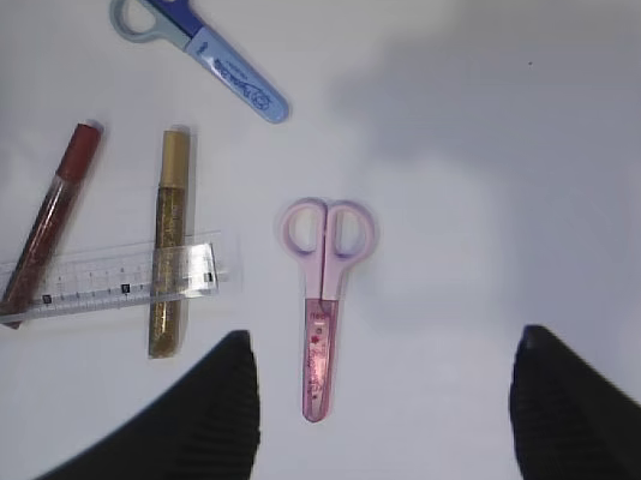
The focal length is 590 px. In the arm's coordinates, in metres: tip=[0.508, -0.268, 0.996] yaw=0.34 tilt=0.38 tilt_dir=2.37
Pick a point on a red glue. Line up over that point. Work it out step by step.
Red glue: pixel (54, 213)
Spot straight below the gripper: (440, 235)
Error right in the picture: about -0.224 m
Error up in the picture: about 0.011 m
Picture right, in the arm's axes = (cos(yaw), sin(yaw)) = (cos(0.34), sin(0.34)) = (0.943, 0.333)
Picture up, in the arm's axes = (-sin(yaw), cos(yaw)) = (-0.333, 0.943)
Move = error right * picture right + error up * picture up = -0.224 * (0.943, 0.333) + 0.011 * (-0.333, 0.943) = (-0.215, -0.064) m
New position = tip + move = (0.508, -0.268) + (-0.215, -0.064) = (0.293, -0.332) m
Distance to move = sqrt((-0.215)^2 + (-0.064)^2) = 0.224 m
Lined up already (within 0.02 m)? 0.224 >= 0.02, so no
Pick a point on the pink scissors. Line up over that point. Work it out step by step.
Pink scissors: pixel (322, 304)
Spot straight below the gripper: (440, 235)
Error right in the picture: about -0.065 m
Error up in the picture: about -0.039 m
Picture right, in the arm's axes = (cos(yaw), sin(yaw)) = (cos(0.34), sin(0.34)) = (0.943, 0.333)
Picture up, in the arm's axes = (-sin(yaw), cos(yaw)) = (-0.333, 0.943)
Move = error right * picture right + error up * picture up = -0.065 * (0.943, 0.333) + (-0.039) * (-0.333, 0.943) = (-0.048, -0.058) m
New position = tip + move = (0.508, -0.268) + (-0.048, -0.058) = (0.460, -0.326) m
Distance to move = sqrt((-0.048)^2 + (-0.058)^2) = 0.075 m
Lined up already (within 0.02 m)? 0.075 >= 0.02, so no
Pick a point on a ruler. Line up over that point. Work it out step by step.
Ruler: pixel (109, 277)
Spot straight below the gripper: (440, 235)
Error right in the picture: about -0.191 m
Error up in the picture: about -0.026 m
Picture right, in the arm's axes = (cos(yaw), sin(yaw)) = (cos(0.34), sin(0.34)) = (0.943, 0.333)
Picture up, in the arm's axes = (-sin(yaw), cos(yaw)) = (-0.333, 0.943)
Move = error right * picture right + error up * picture up = -0.191 * (0.943, 0.333) + (-0.026) * (-0.333, 0.943) = (-0.171, -0.088) m
New position = tip + move = (0.508, -0.268) + (-0.171, -0.088) = (0.337, -0.356) m
Distance to move = sqrt((-0.171)^2 + (-0.088)^2) = 0.192 m
Lined up already (within 0.02 m)? 0.192 >= 0.02, so no
